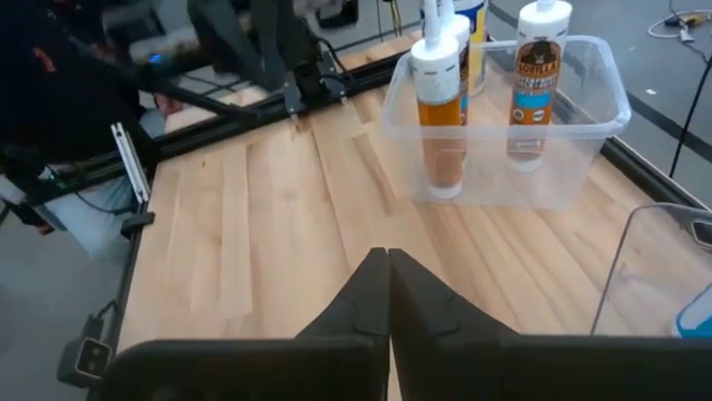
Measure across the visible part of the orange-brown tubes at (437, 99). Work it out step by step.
Real size ~ 4.7 cm
Opposite edges: (417, 100), (459, 98)
Apparent size = sqrt((459 - 417)**2 + (100 - 98)**2) = 42 px
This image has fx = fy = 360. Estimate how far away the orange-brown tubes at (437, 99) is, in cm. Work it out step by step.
Depth = focal length * real size / apparent size = 360 * 4.7 / 42 = 40.3 cm
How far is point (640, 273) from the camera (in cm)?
39.3
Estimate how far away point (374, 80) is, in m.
0.748
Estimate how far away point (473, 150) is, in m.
0.427
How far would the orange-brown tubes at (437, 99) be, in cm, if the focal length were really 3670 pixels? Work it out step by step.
Depth = focal length * real size / apparent size = 3670 * 4.7 / 42 = 410.7 cm
